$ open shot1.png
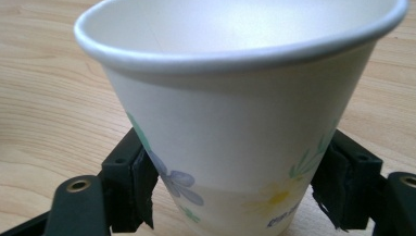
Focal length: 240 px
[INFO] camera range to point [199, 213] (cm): 7.5
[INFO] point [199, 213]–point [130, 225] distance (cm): 2.1
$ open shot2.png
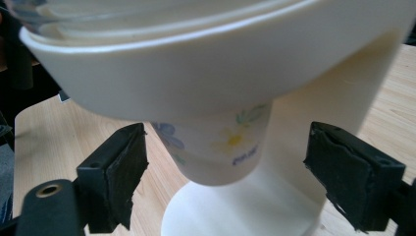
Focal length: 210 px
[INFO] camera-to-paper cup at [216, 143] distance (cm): 8.3
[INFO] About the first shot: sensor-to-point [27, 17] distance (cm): 31.1
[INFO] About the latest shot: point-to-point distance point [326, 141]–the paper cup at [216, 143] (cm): 4.1
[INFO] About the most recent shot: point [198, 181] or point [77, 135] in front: point [198, 181]
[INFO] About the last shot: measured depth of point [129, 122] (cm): 31.9
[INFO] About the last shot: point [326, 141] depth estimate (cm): 7.9
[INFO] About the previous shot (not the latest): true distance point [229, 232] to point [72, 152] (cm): 13.6
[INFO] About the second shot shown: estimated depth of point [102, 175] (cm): 6.2
